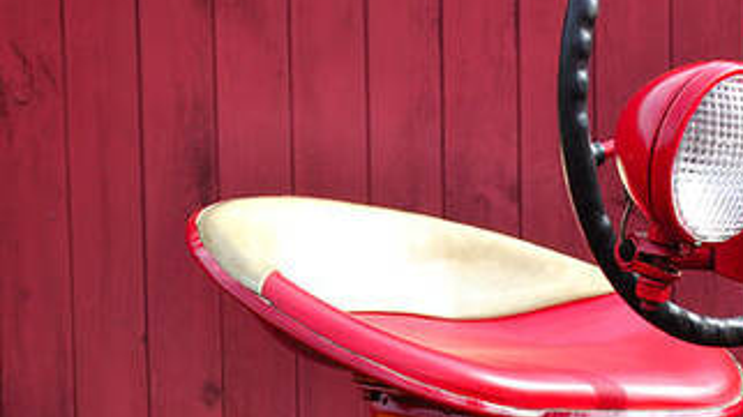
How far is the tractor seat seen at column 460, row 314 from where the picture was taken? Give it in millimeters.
2894
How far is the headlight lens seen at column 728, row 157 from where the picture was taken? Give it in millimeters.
2279
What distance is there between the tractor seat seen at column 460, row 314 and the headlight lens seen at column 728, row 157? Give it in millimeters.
651
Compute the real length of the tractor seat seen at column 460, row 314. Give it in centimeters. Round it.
49
